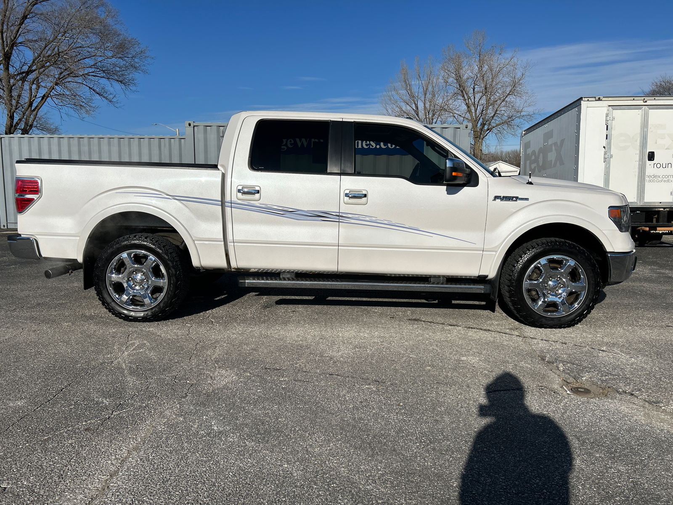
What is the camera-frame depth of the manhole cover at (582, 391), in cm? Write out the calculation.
Edges: (569, 390), (592, 393)
Physical size parallel to the image plane ≈ 16.0 cm
Size in pixels = √((592 - 569)² + (393 - 390)²) = 23 px
Focal length ≈ 480 px
Depth = focal length × physical size / size in pixels = 480 × 16.0 / 23 = 333.9 cm
